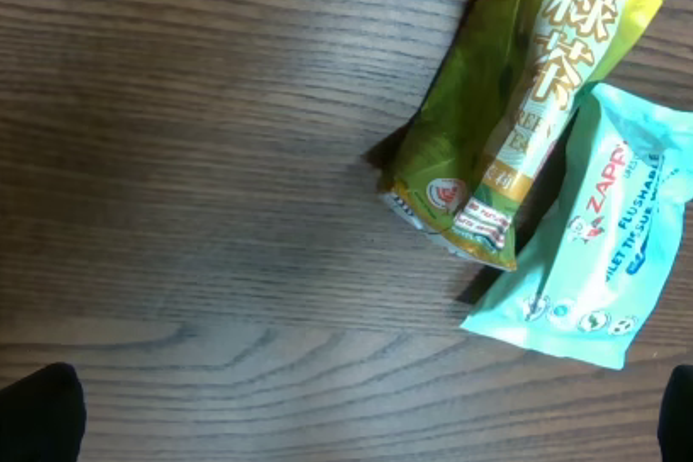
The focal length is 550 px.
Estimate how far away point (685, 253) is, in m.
0.27
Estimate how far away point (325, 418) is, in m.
0.27
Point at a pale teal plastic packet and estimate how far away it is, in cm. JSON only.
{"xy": [569, 306], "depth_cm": 23.2}
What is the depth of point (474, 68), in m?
0.21
